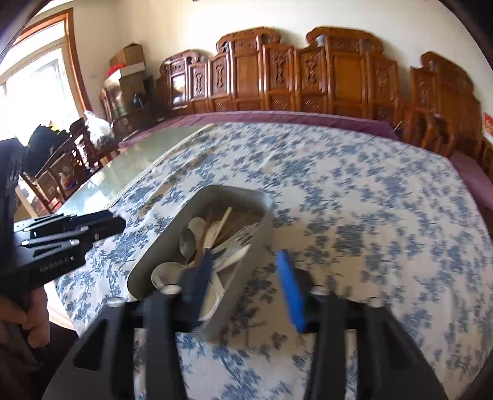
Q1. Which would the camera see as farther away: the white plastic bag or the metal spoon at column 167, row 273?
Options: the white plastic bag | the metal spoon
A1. the white plastic bag

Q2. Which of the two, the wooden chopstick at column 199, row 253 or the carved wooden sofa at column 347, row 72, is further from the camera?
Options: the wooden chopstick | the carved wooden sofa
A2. the carved wooden sofa

